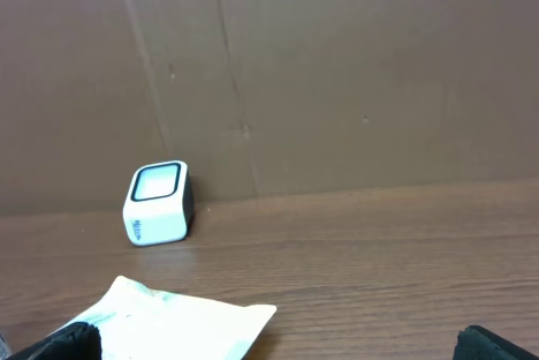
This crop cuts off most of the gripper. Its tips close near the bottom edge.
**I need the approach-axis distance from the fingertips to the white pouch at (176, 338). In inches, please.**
7.1 in

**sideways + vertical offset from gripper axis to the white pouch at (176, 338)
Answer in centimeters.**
9.3 cm left, 17.3 cm down

